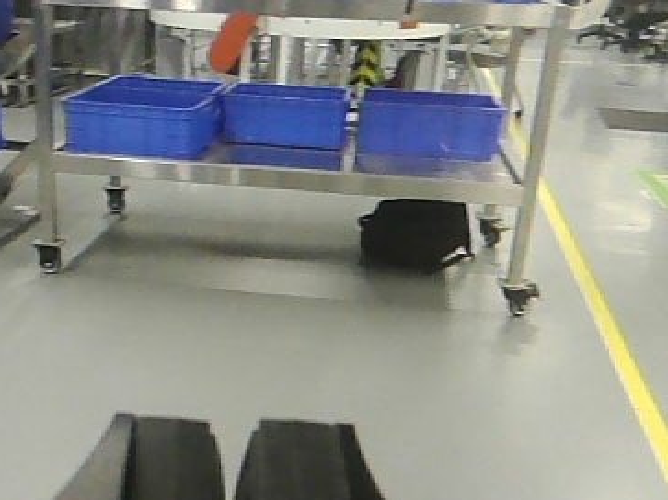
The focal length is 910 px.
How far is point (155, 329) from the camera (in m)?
2.424
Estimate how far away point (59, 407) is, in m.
2.028
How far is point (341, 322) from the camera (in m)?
2.513
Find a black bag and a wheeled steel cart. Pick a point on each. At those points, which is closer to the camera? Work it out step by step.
Black bag: pixel (411, 236), depth ≈ 290.2 cm
Wheeled steel cart: pixel (282, 4), depth ≈ 243.8 cm
Compare the depths: 243.8 < 290.2
Closer: wheeled steel cart
